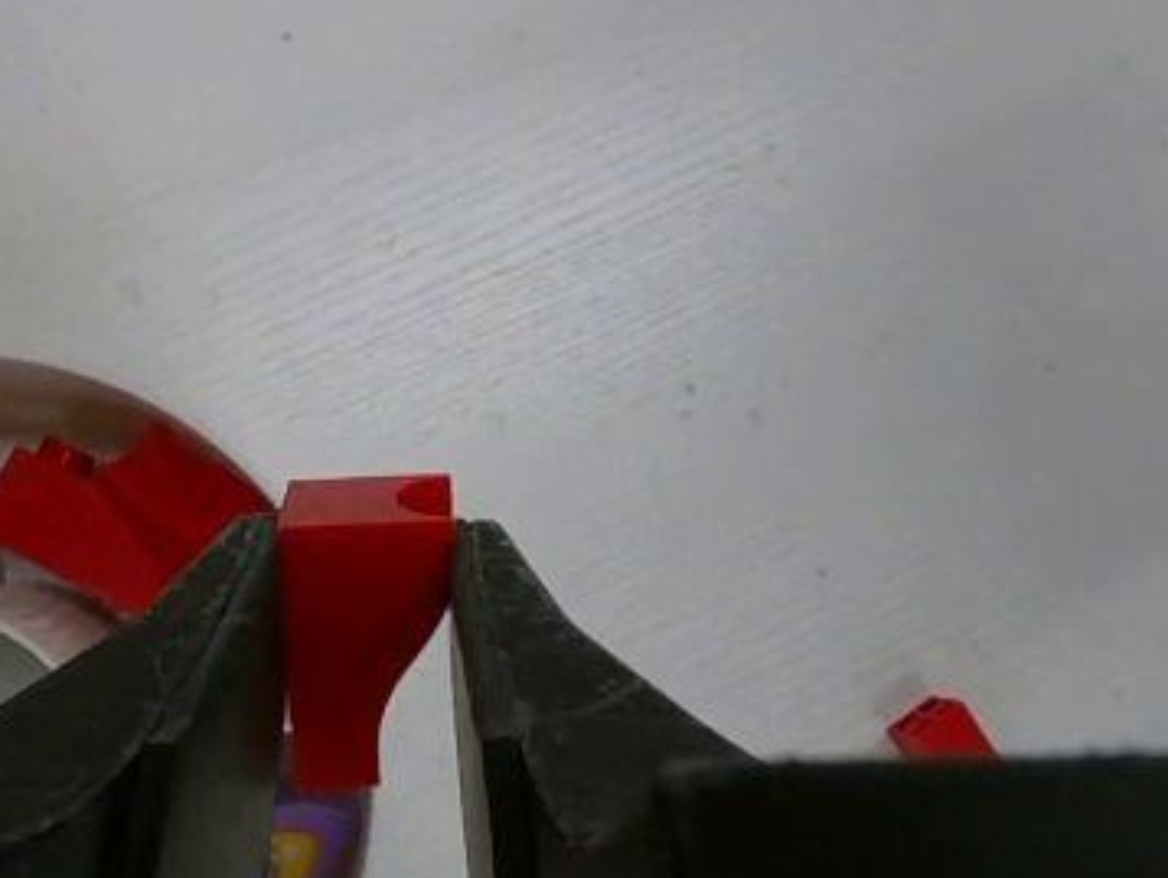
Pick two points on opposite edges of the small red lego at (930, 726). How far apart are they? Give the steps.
Actual size ≈ 2.1 cm
Endpoints: (892, 726), (980, 726)
Size in the image = 980 − 892 = 88 px
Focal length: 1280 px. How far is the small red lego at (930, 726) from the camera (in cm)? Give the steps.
Distance = focal length × actual size ÷ size in the image = 1280 × 2.1 ÷ 88 = 30.5 cm
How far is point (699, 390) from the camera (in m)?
0.331
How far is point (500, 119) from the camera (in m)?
0.332
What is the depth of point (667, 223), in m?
0.335
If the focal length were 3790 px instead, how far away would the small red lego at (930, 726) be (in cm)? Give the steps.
Distance = focal length × actual size ÷ size in the image = 3790 × 2.1 ÷ 88 = 90.4 cm
